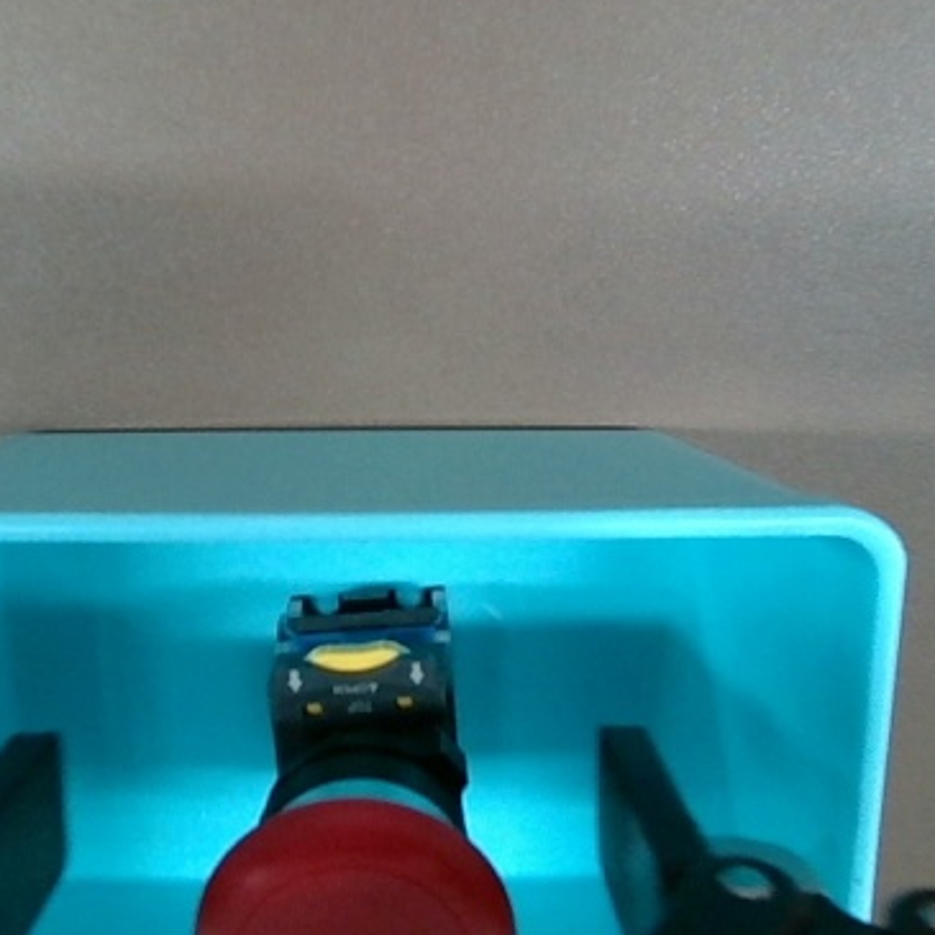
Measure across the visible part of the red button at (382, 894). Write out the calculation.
Actual span ≈ 3.6 cm
Endpoints: (206, 894), (503, 894)
Span in pixels = 503 - 206 = 297 px
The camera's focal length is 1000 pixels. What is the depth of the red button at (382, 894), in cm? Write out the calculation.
Depth = focal length × actual span / span in pixels = 1000 × 3.6 / 297 = 12.1 cm
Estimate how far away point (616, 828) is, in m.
0.14
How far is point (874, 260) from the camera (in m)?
0.18
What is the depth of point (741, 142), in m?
0.18
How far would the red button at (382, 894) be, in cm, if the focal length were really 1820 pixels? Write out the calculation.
Depth = focal length × actual span / span in pixels = 1820 × 3.6 / 297 = 22.1 cm
